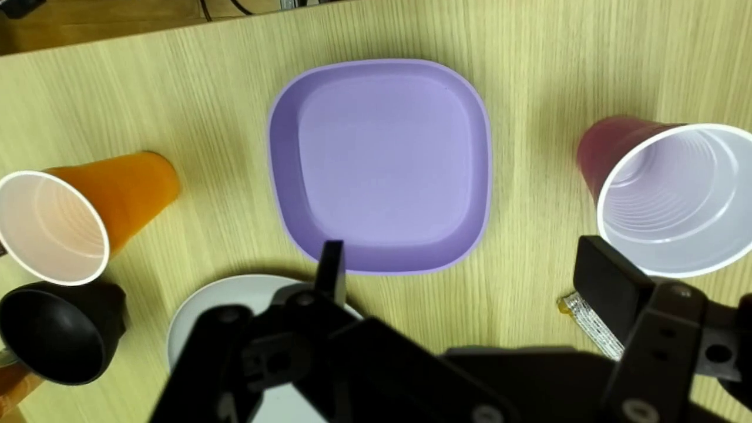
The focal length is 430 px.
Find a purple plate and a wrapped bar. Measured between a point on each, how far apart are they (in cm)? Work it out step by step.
Purple plate: at (385, 159), depth ~ 37.8 cm
Wrapped bar: at (593, 329), depth ~ 38.4 cm
Difference across the image ~ 24.1 cm
Depth difference = 38.4 - 37.8 = 0.6 cm
Straight-line distance = sqrt(difference across the image**2 + depth difference**2) = sqrt(24.1**2 + 0.6**2) = 24.1 cm
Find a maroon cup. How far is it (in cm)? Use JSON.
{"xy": [670, 194], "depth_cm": 30.9}
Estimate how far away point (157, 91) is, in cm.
38.8
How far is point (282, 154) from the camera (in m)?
0.373
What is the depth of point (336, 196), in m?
0.398
